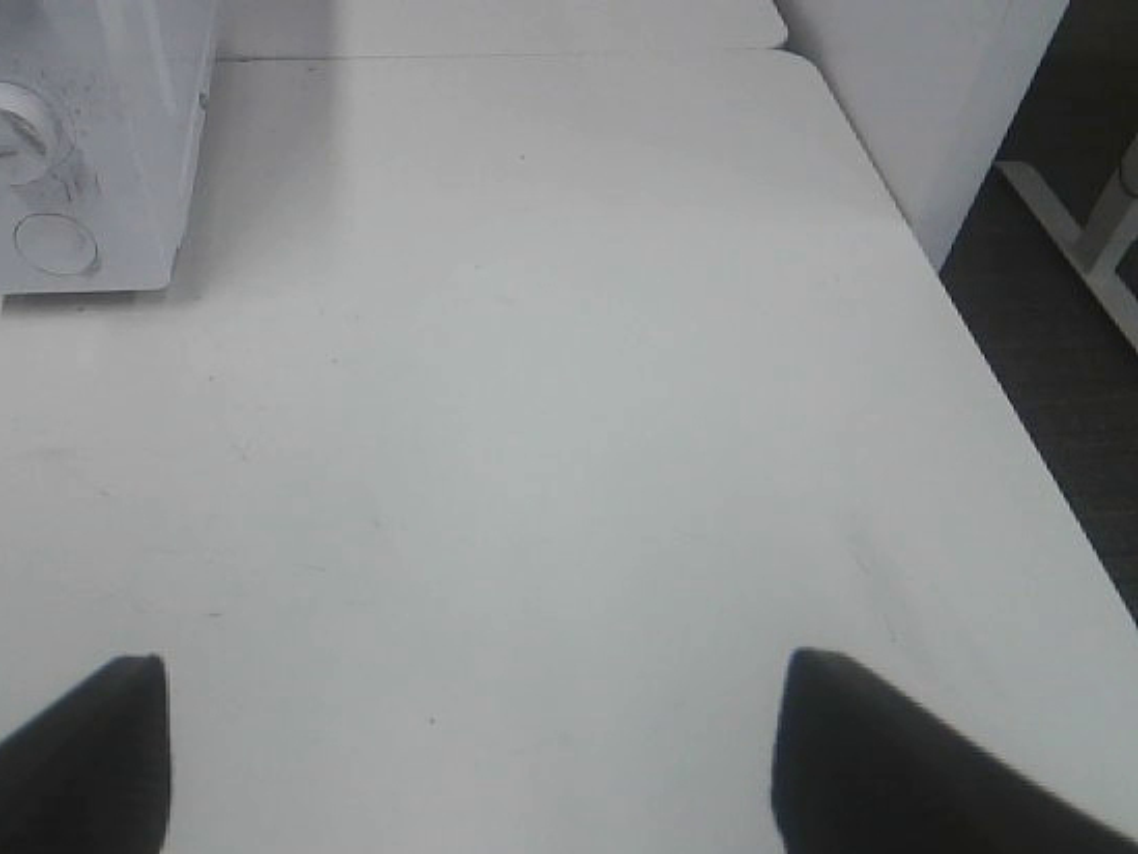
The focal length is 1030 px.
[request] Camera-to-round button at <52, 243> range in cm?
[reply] 48.6 cm
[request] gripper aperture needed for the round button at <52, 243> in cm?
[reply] 3.7 cm
